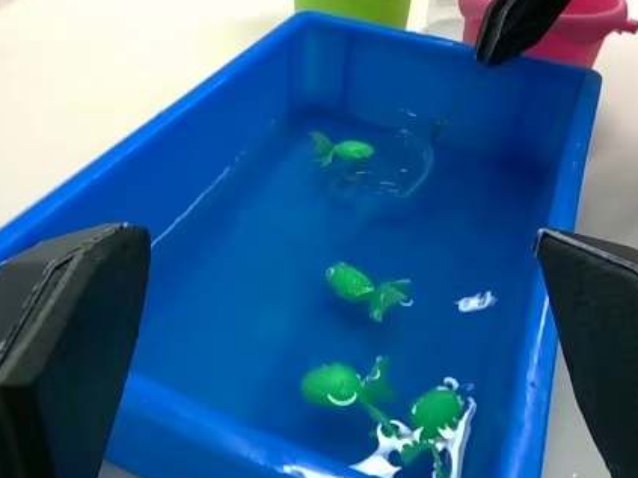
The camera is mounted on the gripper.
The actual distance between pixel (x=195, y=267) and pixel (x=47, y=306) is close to 23.3 cm.
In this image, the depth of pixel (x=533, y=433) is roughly 15.9 cm.
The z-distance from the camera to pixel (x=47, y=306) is 6.7 cm.
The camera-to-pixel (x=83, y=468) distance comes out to 7.2 cm.
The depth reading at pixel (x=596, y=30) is 36.6 cm.
